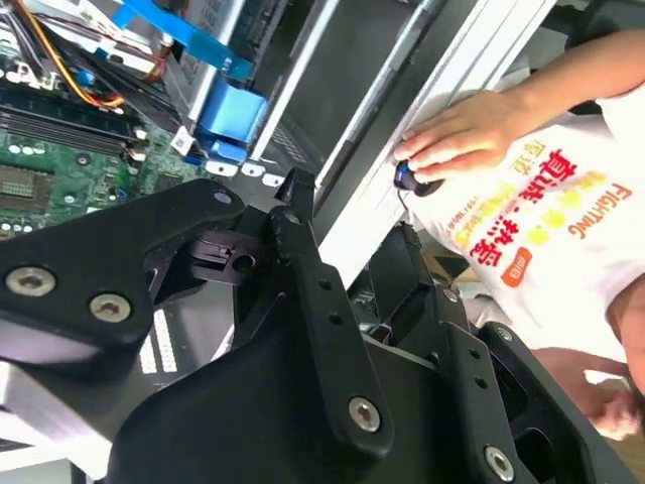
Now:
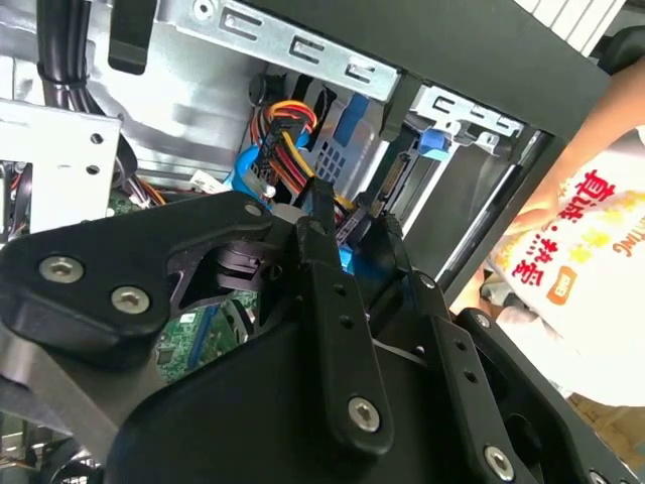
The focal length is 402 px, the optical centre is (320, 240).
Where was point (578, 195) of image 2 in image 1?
[541, 174]
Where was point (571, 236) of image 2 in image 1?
[531, 217]
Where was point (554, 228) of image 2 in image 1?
[516, 209]
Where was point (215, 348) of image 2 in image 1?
hidden
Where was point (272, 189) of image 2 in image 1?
[166, 39]
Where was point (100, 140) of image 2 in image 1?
out of view
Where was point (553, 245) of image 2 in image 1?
[514, 226]
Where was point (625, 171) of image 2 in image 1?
[588, 153]
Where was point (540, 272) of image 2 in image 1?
[499, 253]
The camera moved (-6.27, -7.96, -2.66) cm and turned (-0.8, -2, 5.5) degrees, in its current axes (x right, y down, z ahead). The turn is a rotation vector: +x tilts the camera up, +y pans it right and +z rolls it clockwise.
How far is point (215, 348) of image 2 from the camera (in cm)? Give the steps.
Same point in image 1: hidden, so can't triangulate
Depth by eye ≈ 37.5 cm
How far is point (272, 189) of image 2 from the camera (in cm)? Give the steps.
Same point in image 1: (166, 39)
Lens distortion: small
Without the rotation = (166, 39) rotated by (0.8, 2, -5.5) degrees = (162, 50)
Disparity in y = 50 − 189 = -139 px
Pixels from centre = 50 − 240 = -190 px
Depth = (focal length × move down − pixels from centre × move ahead) ÷ disparity = (402 × (-7.96) − (-190) × (-2.66)) ÷ (-139) = (-3199.92 − 505.4) ÷ (-139) = -3705.32 ÷ (-139) = 26.7 cm
